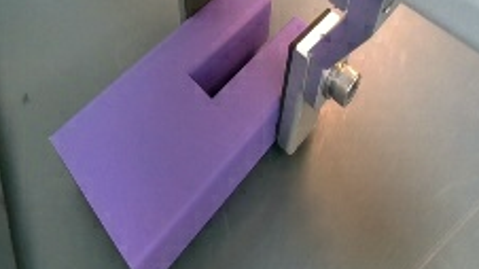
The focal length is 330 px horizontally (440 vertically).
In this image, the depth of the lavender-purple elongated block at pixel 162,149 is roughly 11.8 centimeters.
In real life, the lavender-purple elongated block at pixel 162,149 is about 10.0 centimeters long.
